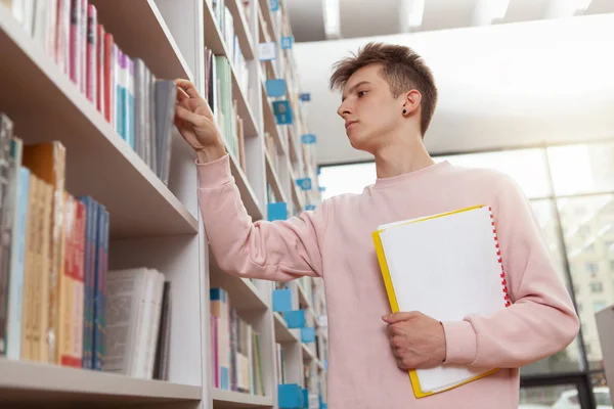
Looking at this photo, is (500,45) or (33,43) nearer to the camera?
(33,43)

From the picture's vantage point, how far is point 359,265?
53.9 inches

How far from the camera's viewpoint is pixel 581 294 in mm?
7195

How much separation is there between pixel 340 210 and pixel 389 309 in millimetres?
286

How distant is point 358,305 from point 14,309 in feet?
2.65

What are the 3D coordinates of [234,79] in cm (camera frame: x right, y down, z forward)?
(-24, -41, 209)

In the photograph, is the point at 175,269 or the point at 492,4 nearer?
the point at 175,269

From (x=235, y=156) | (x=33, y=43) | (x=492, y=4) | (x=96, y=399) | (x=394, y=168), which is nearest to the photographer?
(x=33, y=43)

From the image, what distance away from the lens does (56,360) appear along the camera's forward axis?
0.75 metres

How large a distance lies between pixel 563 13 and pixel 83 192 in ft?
16.9

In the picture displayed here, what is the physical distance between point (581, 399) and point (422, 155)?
6.44 m

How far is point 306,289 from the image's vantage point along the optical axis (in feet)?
13.5

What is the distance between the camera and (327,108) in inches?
245

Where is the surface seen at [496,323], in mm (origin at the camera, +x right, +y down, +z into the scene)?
(361, 227, 1204)

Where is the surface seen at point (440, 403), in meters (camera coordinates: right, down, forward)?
(0.25, 0.37, 1.19)

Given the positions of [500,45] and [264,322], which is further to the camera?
[500,45]

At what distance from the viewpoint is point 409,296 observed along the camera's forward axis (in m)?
1.27

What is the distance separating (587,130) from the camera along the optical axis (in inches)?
286

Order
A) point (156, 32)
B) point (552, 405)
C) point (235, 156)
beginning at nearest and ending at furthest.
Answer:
point (156, 32) < point (235, 156) < point (552, 405)

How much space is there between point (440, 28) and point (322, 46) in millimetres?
1211

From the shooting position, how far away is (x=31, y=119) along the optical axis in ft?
2.76

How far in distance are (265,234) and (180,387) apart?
0.45 m

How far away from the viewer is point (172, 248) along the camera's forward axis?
1.37 metres
